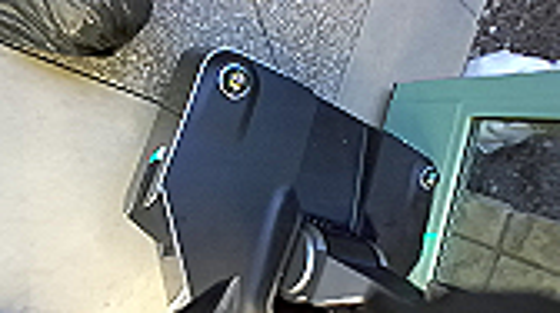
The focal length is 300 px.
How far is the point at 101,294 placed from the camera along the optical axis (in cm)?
72.0

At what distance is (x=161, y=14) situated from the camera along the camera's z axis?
69.2 cm

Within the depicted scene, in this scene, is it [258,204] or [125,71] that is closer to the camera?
[258,204]

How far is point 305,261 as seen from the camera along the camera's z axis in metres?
0.480

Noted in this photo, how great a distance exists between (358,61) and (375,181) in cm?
45.5

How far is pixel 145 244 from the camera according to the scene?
73.4 cm

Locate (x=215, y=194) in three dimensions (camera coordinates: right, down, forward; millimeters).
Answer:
(-104, 61, 483)

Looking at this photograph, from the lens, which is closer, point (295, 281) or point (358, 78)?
point (295, 281)

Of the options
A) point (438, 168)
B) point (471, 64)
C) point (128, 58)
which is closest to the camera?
point (128, 58)

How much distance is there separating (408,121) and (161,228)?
813mm

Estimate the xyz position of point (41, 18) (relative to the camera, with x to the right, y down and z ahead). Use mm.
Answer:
(-359, -209, 455)

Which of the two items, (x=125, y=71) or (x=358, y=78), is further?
(x=358, y=78)

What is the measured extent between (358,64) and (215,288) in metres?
0.966

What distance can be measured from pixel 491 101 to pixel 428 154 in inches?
8.34

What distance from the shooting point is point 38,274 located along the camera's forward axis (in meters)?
0.654

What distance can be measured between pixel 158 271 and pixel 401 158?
0.668 metres

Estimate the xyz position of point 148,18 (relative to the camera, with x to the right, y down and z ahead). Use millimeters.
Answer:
(-245, -258, 563)

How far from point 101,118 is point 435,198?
0.874m

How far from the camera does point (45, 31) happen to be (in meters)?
0.470

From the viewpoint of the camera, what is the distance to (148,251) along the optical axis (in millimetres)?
739

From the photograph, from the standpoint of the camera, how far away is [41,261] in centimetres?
65.1

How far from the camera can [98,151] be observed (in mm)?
666

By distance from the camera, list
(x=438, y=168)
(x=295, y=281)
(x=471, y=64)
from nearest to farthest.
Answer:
(x=295, y=281) → (x=438, y=168) → (x=471, y=64)
